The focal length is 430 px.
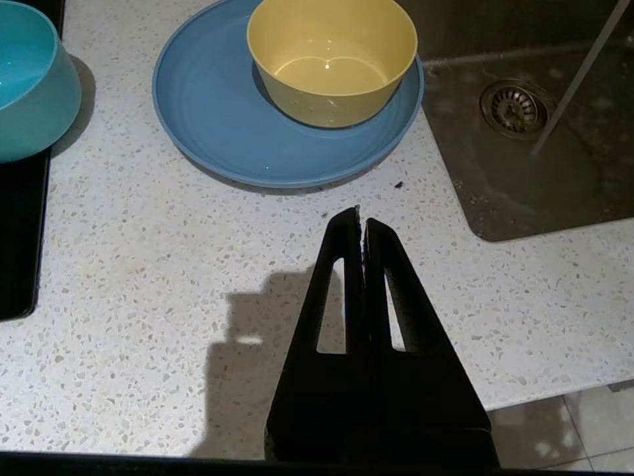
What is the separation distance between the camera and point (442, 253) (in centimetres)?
28.7

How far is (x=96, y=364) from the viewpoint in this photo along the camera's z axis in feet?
0.824

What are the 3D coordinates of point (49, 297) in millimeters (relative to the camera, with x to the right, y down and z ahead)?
(-168, 37, 267)

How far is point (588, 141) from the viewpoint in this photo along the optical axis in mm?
607

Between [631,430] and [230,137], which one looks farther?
[631,430]

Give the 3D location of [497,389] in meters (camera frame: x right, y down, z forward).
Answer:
(0.106, 0.089, 0.249)

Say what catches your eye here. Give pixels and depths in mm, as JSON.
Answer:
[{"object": "plate", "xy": [210, 119], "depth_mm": 321}]

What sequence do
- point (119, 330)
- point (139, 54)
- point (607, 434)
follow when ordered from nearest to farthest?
point (119, 330) → point (139, 54) → point (607, 434)

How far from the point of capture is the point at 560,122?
2.042 ft

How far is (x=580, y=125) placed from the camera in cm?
61.9

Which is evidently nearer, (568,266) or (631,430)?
(568,266)

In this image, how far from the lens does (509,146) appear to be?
23.62 inches

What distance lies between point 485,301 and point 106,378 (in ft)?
0.774

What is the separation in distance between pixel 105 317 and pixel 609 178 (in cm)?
63.1

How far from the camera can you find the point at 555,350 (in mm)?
259

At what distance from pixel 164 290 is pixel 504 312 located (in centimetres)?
21.6

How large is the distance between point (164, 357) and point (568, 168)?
0.573 m

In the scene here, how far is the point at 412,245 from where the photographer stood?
29.0cm
